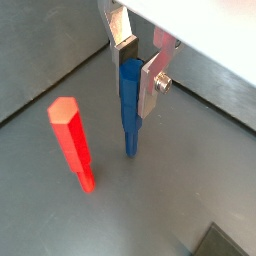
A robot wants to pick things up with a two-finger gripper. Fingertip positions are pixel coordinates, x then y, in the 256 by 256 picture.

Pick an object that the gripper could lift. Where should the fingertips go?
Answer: [[49, 156], [96, 130]]

